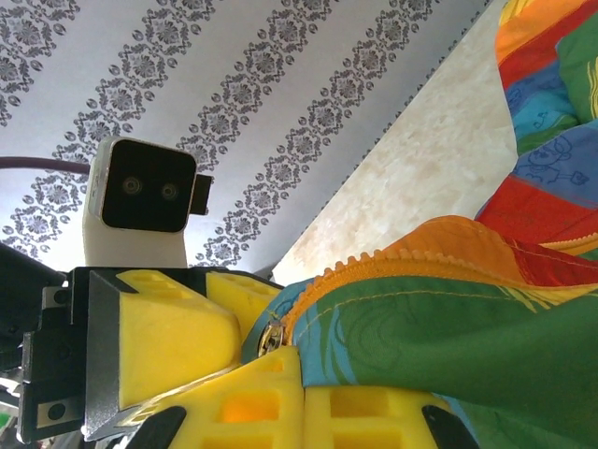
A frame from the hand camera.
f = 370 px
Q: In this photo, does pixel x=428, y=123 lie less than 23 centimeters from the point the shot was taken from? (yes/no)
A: no
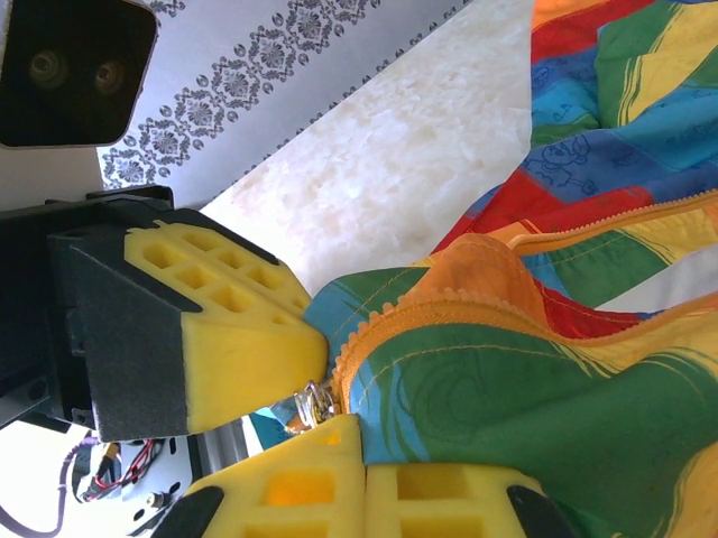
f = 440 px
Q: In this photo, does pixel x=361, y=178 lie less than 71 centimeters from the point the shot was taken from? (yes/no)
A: yes
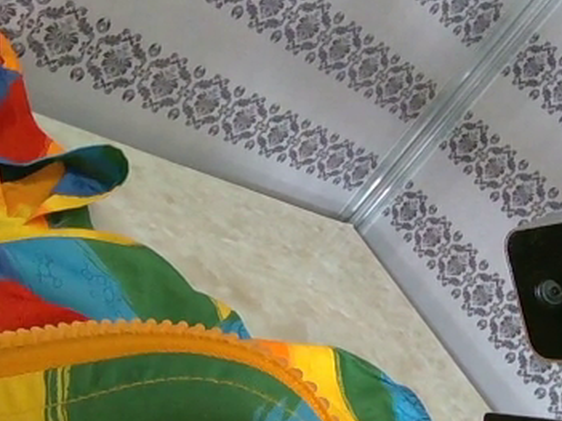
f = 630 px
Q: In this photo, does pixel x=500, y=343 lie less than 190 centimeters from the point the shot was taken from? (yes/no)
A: yes
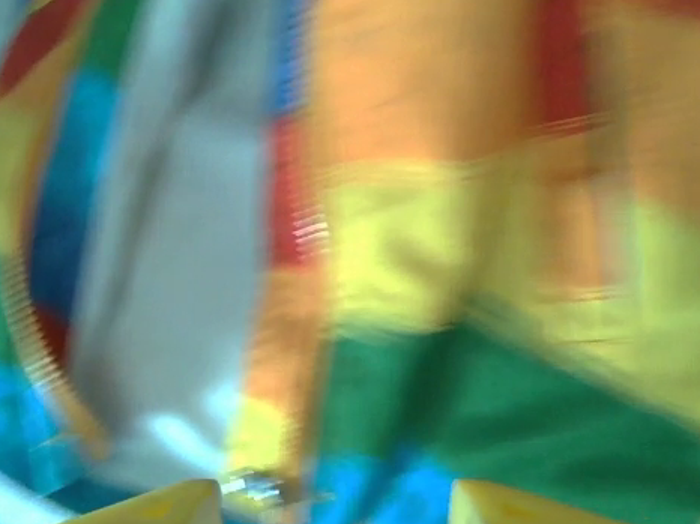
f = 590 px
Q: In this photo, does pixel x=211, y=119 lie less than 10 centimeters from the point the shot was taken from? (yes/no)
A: no
